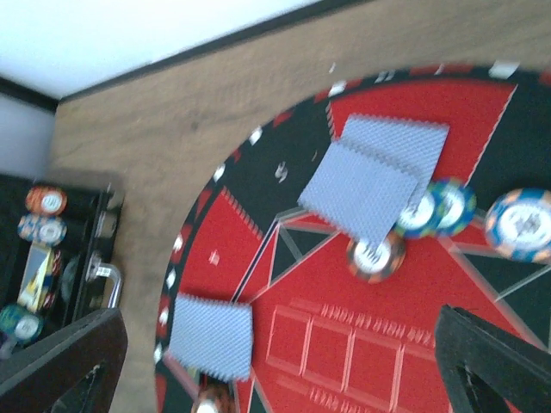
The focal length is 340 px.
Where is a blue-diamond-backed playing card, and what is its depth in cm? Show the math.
Location: (211, 337)
Edge pixels: (207, 374), (217, 301)
Apparent span = √((217 - 207)² + (374 - 301)²) = 74 px
True span ≈ 6.8 cm
Distance = focal length · true span / apparent span = 340 · 6.8 / 74 = 31.2 cm
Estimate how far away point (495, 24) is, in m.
0.247
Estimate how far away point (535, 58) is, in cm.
22.9
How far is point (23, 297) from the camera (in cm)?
51.6
